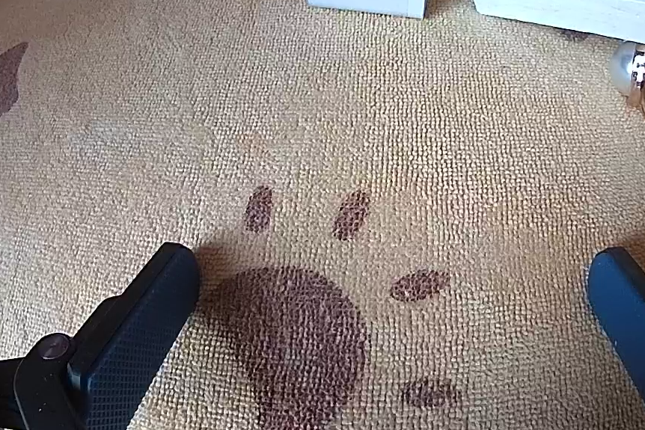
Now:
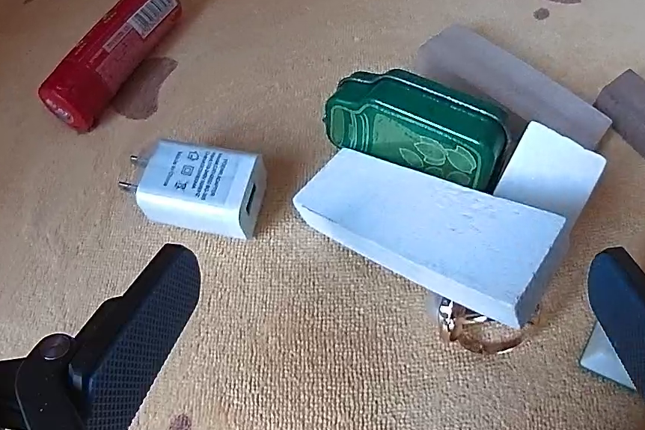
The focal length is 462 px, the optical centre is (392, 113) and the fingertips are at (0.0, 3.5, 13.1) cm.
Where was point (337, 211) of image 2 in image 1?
out of view
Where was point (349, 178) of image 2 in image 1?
out of view
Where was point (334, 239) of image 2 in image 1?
[512, 17]
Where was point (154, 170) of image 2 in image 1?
out of view
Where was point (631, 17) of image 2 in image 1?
out of view
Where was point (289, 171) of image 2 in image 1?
out of view
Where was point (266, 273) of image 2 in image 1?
[444, 47]
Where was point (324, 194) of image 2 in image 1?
out of view
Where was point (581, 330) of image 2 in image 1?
out of view
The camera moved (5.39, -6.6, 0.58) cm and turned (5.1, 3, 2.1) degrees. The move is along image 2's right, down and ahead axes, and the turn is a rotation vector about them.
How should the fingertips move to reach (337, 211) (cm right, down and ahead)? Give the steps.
Match in image 1: out of view, so can't triangulate
Depth ≈ 14.7 cm
Right of the camera = (x − centre x) × depth / focal length = (337 − 392) × 14.7 / 462 = -1.8 cm
Down from the camera = (y − centre y) × depth / focal length = (211 − 113) × 14.7 / 462 = 3.1 cm
Offset = (right, down, depth) − fingertips = (-1.8, 3.1, 14.7) − (0.0, 3.5, 13.1) = (-1.8, -0.4, 1.6) cm
Would closing now pinch that exact spot? no
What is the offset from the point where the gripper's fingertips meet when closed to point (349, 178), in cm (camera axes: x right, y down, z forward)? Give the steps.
Match in image 1: out of view, so can't triangulate
Depth ≈ 15.7 cm
Right of the camera = (x − centre x) × depth / focal length = (349 − 392) × 15.7 / 462 = -1.5 cm
Down from the camera = (y − centre y) × depth / focal length = (178 − 113) × 15.7 / 462 = 2.2 cm
Offset = (right, down, depth) − fingertips = (-1.5, 2.2, 15.7) − (0.0, 3.5, 13.1) = (-1.5, -1.3, 2.6) cm
Would closing now pinch that exact spot? no
